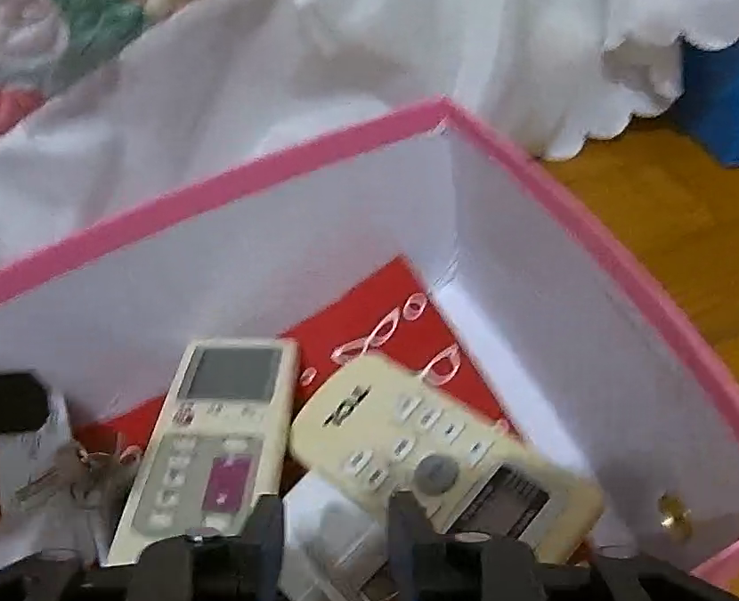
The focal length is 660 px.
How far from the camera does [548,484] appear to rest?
8.37 inches

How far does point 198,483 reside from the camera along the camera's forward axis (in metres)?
0.23

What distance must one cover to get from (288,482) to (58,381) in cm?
12.1

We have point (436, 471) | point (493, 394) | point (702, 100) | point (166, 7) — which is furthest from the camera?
point (702, 100)

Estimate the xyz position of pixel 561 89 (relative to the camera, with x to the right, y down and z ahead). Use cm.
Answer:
(11.3, -12.5, 36.7)

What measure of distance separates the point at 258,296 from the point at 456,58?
16.1 centimetres

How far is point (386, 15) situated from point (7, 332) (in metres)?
0.23

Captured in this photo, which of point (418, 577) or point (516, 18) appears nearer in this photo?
point (418, 577)

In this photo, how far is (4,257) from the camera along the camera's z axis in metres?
0.34

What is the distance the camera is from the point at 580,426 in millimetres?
245

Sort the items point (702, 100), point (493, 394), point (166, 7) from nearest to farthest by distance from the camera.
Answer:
point (493, 394), point (166, 7), point (702, 100)

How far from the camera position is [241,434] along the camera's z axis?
24.5 cm

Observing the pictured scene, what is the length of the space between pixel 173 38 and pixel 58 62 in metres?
0.06

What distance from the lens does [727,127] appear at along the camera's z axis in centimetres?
36.7

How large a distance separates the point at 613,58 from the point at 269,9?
20.8 cm

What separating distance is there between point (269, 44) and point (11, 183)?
6.20 inches

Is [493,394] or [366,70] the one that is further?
[366,70]

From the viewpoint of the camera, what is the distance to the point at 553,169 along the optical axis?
39.8 cm

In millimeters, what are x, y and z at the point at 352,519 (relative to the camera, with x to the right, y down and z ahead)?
(-5, 72, 211)

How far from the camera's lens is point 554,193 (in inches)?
8.60

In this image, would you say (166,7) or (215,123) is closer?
(166,7)

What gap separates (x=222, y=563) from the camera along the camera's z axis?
0.09m

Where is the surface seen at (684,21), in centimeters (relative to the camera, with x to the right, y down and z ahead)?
(17.4, -15.7, 31.5)
